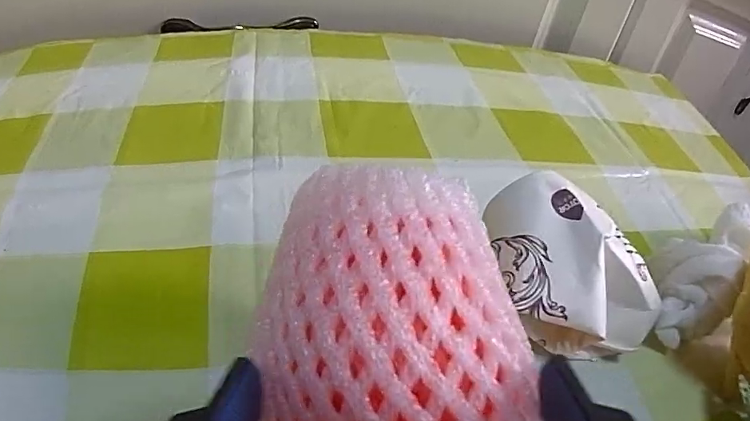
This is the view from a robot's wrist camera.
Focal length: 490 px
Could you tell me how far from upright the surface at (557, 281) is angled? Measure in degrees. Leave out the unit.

64

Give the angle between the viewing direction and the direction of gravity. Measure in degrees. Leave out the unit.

46

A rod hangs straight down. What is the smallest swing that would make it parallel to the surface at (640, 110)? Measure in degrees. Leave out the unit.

90

